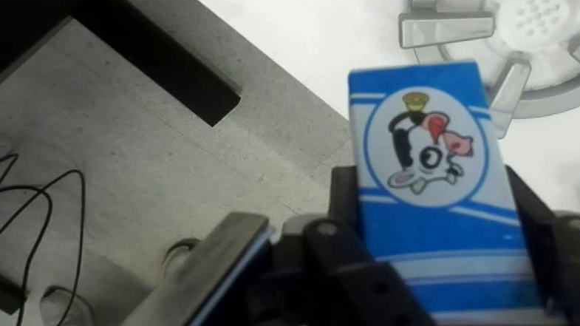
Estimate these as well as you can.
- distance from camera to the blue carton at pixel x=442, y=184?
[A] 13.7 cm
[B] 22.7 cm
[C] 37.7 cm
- [A]
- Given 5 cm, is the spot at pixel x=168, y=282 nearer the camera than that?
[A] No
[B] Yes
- [A]
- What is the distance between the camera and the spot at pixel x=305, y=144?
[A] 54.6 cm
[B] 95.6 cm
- [B]
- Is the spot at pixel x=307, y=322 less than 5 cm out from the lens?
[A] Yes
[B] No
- [B]
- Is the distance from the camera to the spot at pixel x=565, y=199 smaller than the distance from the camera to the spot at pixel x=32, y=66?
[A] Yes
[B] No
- [A]
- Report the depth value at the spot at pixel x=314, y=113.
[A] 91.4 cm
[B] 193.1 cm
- [A]
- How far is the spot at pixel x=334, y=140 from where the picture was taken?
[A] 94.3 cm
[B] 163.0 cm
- [A]
